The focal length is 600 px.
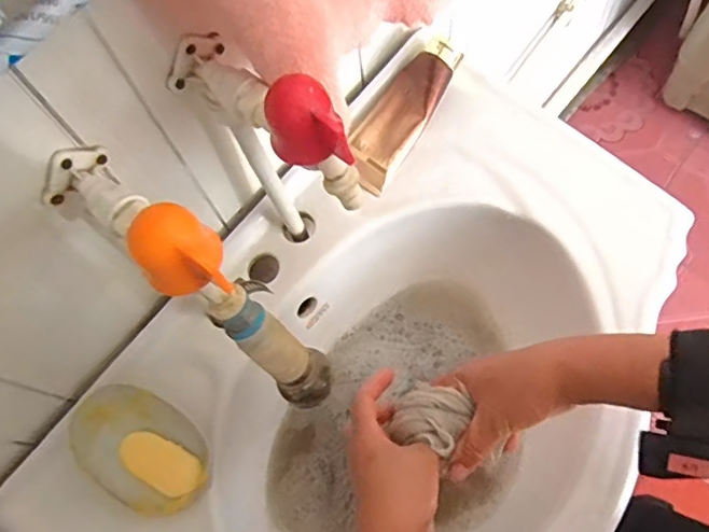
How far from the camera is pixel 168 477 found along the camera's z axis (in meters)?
0.478

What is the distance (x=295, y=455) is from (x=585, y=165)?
1.294 ft

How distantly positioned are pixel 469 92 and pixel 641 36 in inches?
44.25

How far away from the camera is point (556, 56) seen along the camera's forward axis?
4.571 ft

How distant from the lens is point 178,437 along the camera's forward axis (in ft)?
1.583

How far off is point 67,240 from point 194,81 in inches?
5.39

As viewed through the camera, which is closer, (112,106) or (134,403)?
(112,106)

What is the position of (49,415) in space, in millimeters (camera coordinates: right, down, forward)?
(-252, 123, 495)

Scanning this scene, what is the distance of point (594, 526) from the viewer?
504 millimetres

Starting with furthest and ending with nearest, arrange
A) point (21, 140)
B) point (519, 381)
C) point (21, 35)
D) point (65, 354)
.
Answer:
point (65, 354) > point (519, 381) > point (21, 140) > point (21, 35)

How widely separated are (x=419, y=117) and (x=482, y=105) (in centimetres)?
6.9

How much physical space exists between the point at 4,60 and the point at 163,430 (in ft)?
1.045

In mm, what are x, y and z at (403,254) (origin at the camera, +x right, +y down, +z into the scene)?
(50, -12, 610)

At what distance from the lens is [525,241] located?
57.8 centimetres

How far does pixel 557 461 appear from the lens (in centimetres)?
54.1

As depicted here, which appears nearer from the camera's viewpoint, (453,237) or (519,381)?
(519,381)

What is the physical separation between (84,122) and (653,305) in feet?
1.596

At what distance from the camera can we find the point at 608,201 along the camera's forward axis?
572 mm

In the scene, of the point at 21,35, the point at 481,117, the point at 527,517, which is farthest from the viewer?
the point at 481,117

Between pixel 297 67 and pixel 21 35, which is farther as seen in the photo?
pixel 297 67

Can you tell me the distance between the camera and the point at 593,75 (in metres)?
1.519

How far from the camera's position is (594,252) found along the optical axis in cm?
55.5

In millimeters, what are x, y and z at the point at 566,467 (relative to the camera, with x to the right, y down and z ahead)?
(190, 181, 537)
